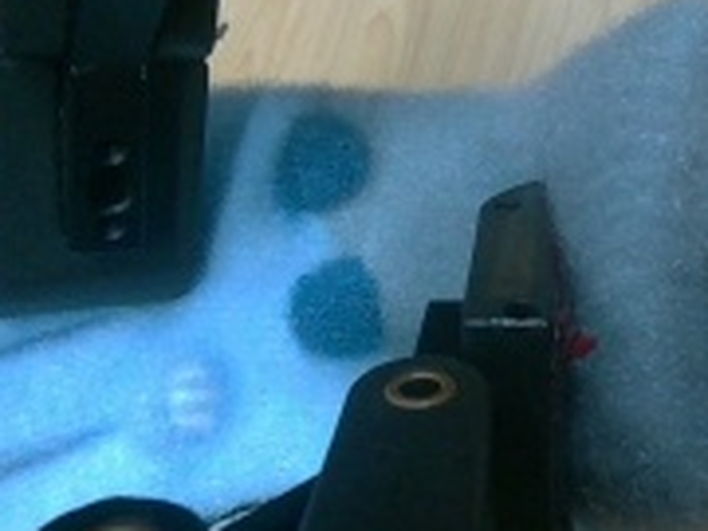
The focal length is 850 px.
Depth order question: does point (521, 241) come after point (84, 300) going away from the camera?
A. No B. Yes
A
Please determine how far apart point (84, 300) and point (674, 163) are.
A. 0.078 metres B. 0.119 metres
A
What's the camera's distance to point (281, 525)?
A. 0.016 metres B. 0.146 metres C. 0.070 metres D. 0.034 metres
C
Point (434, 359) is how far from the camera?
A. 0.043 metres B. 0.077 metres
B
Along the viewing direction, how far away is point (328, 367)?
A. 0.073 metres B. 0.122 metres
B
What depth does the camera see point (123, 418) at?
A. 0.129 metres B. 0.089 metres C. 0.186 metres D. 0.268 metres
A
